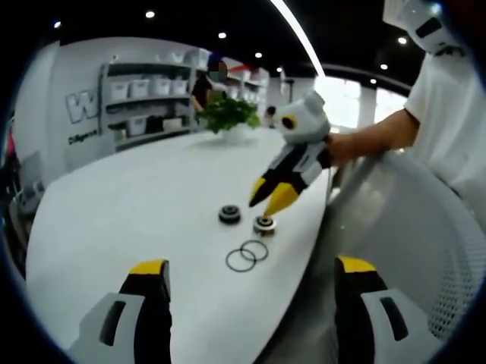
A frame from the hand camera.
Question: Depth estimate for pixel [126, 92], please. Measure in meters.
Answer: 1.323 meters

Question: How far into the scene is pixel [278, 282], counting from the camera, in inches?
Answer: 7.4 inches

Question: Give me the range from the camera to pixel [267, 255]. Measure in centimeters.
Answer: 23.3 centimeters

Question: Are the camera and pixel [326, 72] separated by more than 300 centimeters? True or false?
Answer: true

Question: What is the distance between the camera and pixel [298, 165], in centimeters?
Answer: 21.8 centimeters

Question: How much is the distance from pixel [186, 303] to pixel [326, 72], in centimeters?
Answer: 603.2 centimeters

